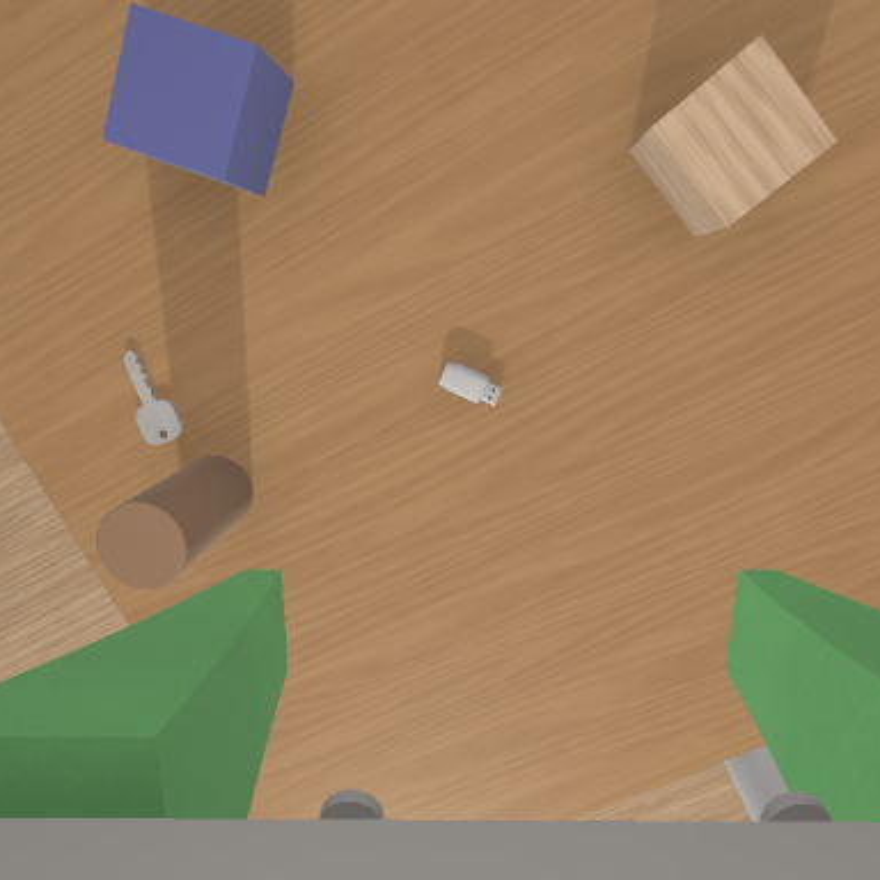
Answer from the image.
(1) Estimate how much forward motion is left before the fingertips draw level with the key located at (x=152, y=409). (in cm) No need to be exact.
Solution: 21
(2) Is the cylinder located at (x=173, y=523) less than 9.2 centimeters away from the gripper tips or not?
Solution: no
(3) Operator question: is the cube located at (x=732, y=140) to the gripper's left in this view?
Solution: no
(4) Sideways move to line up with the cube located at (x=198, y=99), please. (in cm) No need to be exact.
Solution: 9 to the left
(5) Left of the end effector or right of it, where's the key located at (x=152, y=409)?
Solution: left
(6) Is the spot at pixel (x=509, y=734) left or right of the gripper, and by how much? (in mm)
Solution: 23 to the right
